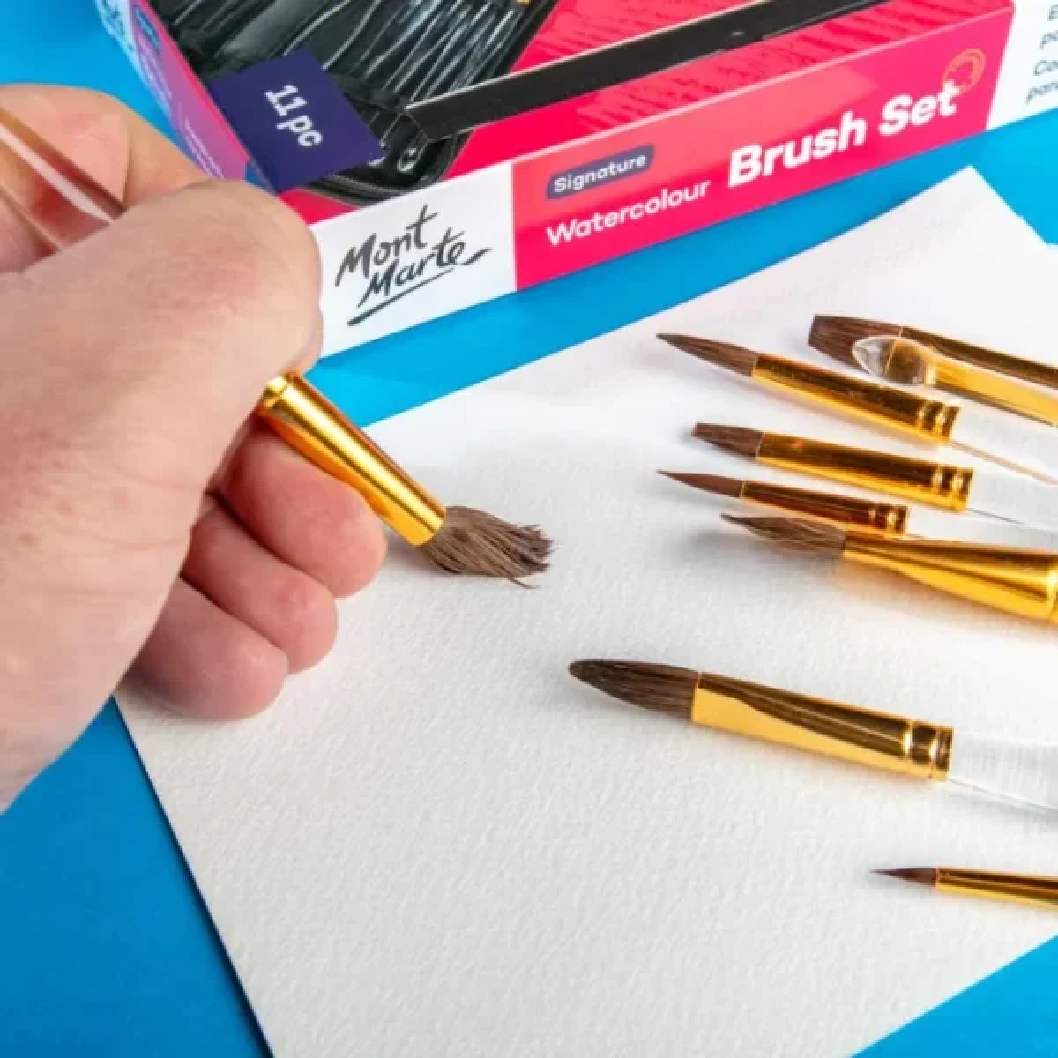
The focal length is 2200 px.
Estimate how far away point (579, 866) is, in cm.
36.3
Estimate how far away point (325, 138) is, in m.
0.41
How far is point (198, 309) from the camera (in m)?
0.33
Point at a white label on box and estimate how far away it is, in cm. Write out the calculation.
Pixel: (417, 258)
Edge pixels: (321, 305), (512, 208)
Apparent size = sqrt((512 - 321)**2 + (305 - 208)**2) = 214 px
Real size ~ 4.1 cm
Depth = focal length * real size / apparent size = 2200 * 4.1 / 214 = 42.1 cm
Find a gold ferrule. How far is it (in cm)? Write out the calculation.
Pixel: (824, 727)
Edge pixels: (695, 697), (949, 757)
Apparent size = sqrt((949 - 695)**2 + (757 - 697)**2) = 261 px
Real size ~ 4.3 cm
Depth = focal length * real size / apparent size = 2200 * 4.3 / 261 = 36.2 cm
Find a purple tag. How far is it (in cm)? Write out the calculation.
Pixel: (295, 120)
Edge pixels: (219, 78), (372, 161)
Apparent size = sqrt((372 - 219)**2 + (161 - 78)**2) = 174 px
Real size ~ 3.3 cm
Depth = focal length * real size / apparent size = 2200 * 3.3 / 174 = 41.7 cm
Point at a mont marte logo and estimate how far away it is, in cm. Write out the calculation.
Pixel: (406, 261)
Edge pixels: (335, 284), (466, 235)
Apparent size = sqrt((466 - 335)**2 + (284 - 235)**2) = 140 px
Real size ~ 2.7 cm
Depth = focal length * real size / apparent size = 2200 * 2.7 / 140 = 42.4 cm
